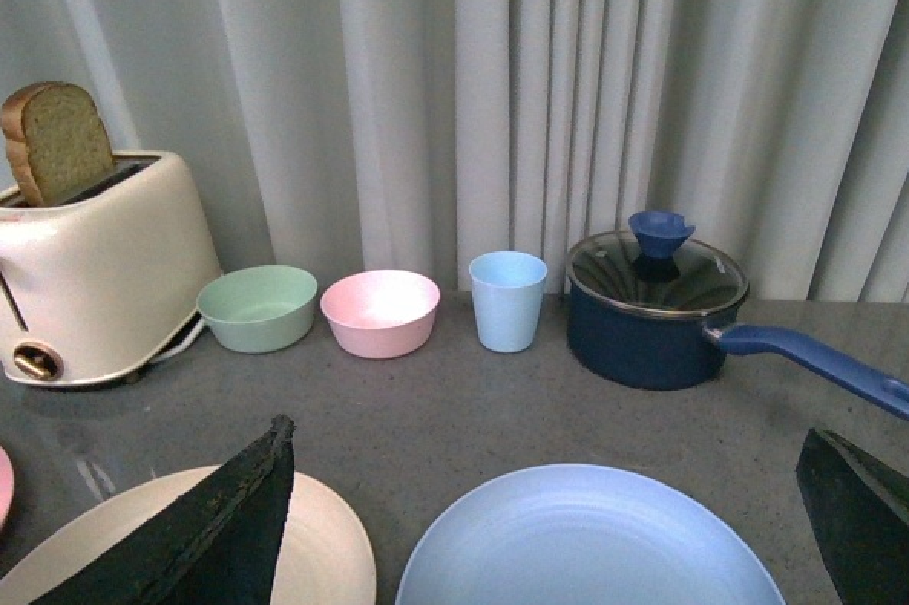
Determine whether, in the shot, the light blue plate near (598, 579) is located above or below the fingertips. below
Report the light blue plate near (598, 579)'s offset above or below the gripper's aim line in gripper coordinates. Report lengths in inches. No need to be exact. down by 11
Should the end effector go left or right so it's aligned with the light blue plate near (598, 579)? right
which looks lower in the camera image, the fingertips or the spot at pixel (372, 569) the spot at pixel (372, 569)
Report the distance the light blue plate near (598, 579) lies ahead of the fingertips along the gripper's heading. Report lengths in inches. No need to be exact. 7
